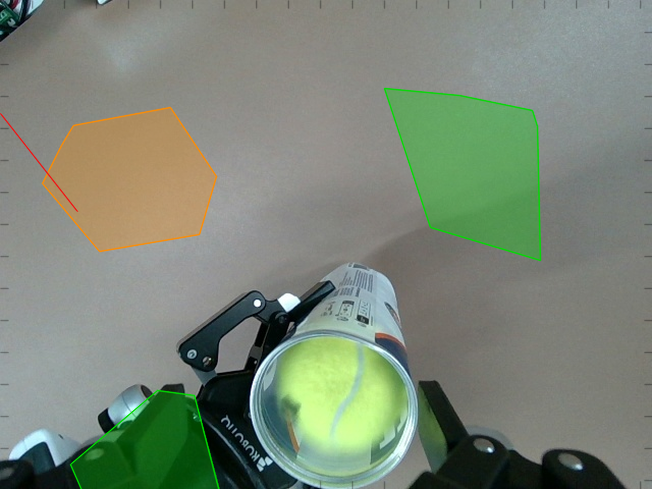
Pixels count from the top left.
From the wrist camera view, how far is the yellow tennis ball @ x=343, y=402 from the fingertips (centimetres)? 2.3cm away.
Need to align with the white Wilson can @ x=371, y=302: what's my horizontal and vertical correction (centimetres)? Jog 3.4cm right and 2.5cm up.
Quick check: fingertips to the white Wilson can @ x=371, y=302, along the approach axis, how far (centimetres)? About 4.8cm along the axis.
